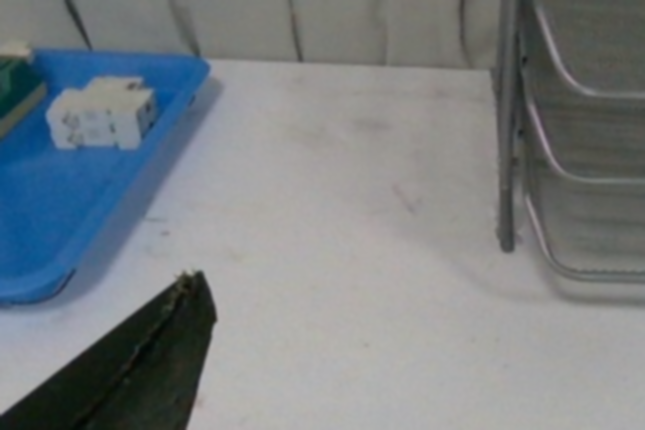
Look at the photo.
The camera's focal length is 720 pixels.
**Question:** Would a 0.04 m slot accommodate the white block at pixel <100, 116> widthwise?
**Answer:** No.

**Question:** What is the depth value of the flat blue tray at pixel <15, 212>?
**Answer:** Approx. 0.525 m.

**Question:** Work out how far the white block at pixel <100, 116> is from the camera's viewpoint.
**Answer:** Approx. 0.584 m.

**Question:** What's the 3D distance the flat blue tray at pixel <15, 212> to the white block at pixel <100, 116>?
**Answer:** Approx. 0.099 m.

